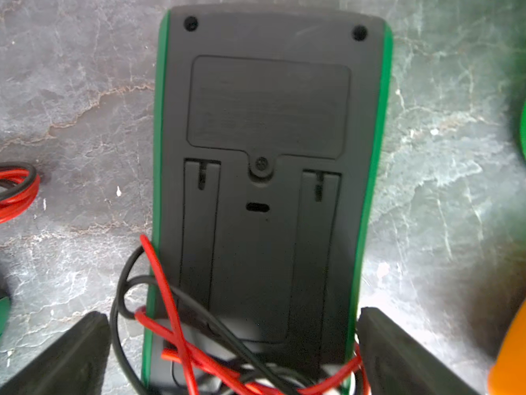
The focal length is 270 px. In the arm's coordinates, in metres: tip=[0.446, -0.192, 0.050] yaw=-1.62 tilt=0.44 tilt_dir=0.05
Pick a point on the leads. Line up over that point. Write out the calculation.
Leads: at (224, 382)
Going straight down, the gripper lands at: (233, 327)
Gap right in the image ≈ -0.002 m
Gap up in the image ≈ -0.015 m
Image right, in the arm's axes = (cos(yaw), sin(yaw)) = (cos(-1.62), sin(-1.62)) = (-0.049, -0.999)
Image up, in the arm's axes = (-sin(yaw), cos(yaw)) = (0.999, -0.049)
Move = gap right * image right + gap up * image up = -0.002 * (-0.049, -0.999) + (-0.015) * (0.999, -0.049) = (-0.015, 0.003) m
Target = tip + move = (0.446, -0.192) + (-0.015, 0.003) = (0.431, -0.189) m
Length of the move = sqrt((-0.015)^2 + 0.003^2) = 0.015 m
Lined up before the move (within 0.02 m)? 0.015 < 0.02, so yes
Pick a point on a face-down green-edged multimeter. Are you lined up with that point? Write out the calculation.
Face-down green-edged multimeter: at (269, 155)
Going straight down, the gripper lands at: (233, 327)
Gap right in the image ≈ 0.013 m
Gap up in the image ≈ 0.058 m
Image right, in the arm's axes = (cos(yaw), sin(yaw)) = (cos(-1.62), sin(-1.62)) = (-0.049, -0.999)
Image up, in the arm's axes = (-sin(yaw), cos(yaw)) = (0.999, -0.049)
Move = gap right * image right + gap up * image up = 0.013 * (-0.049, -0.999) + 0.058 * (0.999, -0.049) = (0.057, -0.016) m
Target = tip + move = (0.446, -0.192) + (0.057, -0.016) = (0.503, -0.208) m
Length of the move = sqrt(0.057^2 + (-0.016)^2) = 0.059 m
Lined up (within 0.02 m)? 0.059 >= 0.02, so no
